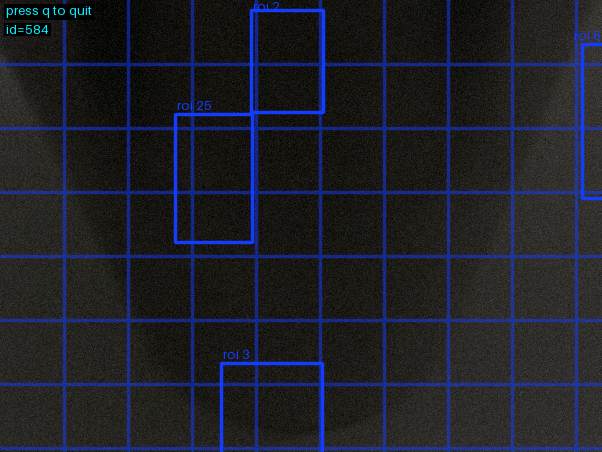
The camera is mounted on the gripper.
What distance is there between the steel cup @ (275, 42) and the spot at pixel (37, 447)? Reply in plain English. Straight-line distance, the steel cup @ (275, 42) to the spot at pixel (37, 447): 4.7 inches.
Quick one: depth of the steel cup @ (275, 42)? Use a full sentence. The steel cup @ (275, 42) has a depth from the camera of 3.4 inches.
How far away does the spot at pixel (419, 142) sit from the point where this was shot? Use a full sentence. From the look of it, the spot at pixel (419, 142) is 4.4 inches from the camera.
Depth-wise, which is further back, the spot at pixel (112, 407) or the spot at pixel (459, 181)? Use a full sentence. Measured from the camera, the farther of the spot at pixel (112, 407) and the spot at pixel (459, 181) is the spot at pixel (112, 407).
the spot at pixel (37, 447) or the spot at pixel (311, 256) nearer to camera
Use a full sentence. Looking at the spot at pixel (37, 447) and the spot at pixel (311, 256), what sits nearer the lens is the spot at pixel (311, 256).
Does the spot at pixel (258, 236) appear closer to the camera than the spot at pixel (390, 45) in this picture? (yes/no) No.
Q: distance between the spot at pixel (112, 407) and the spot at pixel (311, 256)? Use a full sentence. As the crow flies, the spot at pixel (112, 407) to the spot at pixel (311, 256) is 2.9 inches.
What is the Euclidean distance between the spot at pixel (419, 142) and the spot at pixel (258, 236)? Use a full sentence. The vector from the spot at pixel (419, 142) to the spot at pixel (258, 236) has a length of 0.9 inches.
